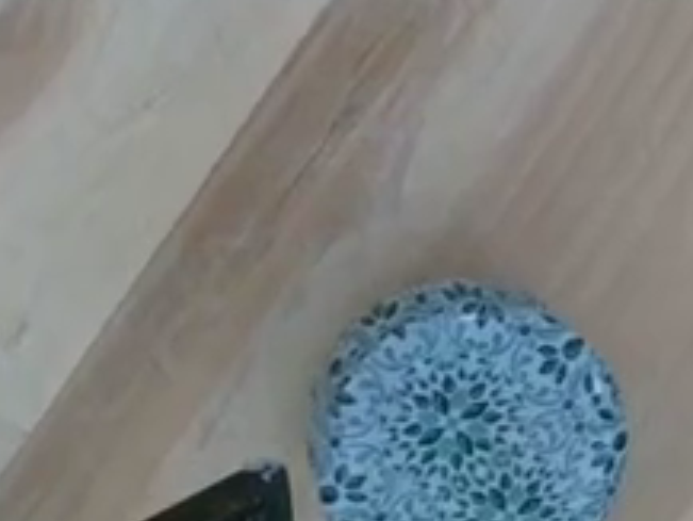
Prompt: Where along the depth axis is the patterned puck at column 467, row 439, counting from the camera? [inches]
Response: 7.7 in

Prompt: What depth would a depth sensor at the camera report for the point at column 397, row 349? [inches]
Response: 7.5 in

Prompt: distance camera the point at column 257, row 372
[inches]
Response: 9.1 in

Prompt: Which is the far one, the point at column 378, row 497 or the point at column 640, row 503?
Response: The point at column 640, row 503

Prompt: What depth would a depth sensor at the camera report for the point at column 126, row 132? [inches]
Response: 8.6 in

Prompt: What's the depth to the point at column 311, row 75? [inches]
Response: 8.7 in

